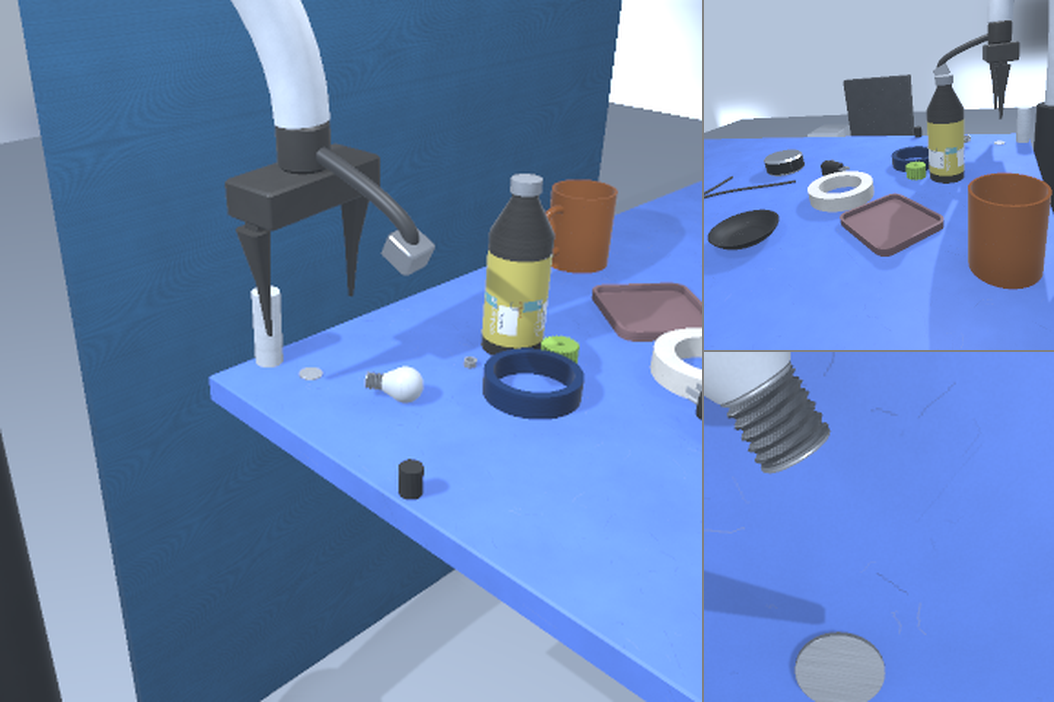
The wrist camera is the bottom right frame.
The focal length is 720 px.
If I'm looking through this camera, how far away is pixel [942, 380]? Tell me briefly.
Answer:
Roughly 6.3 in.
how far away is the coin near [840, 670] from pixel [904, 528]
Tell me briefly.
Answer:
Just about 1.7 in.
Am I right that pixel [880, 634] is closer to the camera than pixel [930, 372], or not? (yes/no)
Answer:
No
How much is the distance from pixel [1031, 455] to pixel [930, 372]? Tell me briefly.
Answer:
Just about 1.2 in.
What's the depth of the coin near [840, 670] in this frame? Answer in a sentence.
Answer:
The camera is 7.5 in from the coin near [840, 670].
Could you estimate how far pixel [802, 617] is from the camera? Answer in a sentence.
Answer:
I'd say 7.3 in.
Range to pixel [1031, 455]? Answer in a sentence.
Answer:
I'd say 6.6 in.
